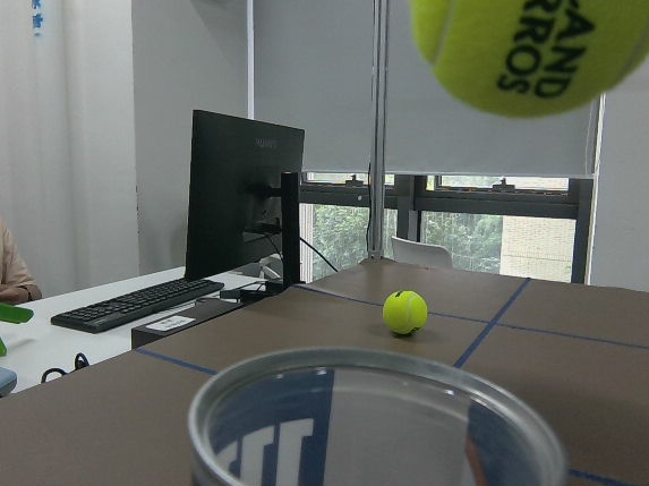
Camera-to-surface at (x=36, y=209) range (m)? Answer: 2.45
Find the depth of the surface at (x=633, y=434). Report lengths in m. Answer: 0.52
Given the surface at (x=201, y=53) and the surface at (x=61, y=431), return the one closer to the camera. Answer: surface at (x=61, y=431)
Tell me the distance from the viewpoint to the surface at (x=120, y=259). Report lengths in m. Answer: 2.36
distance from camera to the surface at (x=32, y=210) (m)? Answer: 2.47
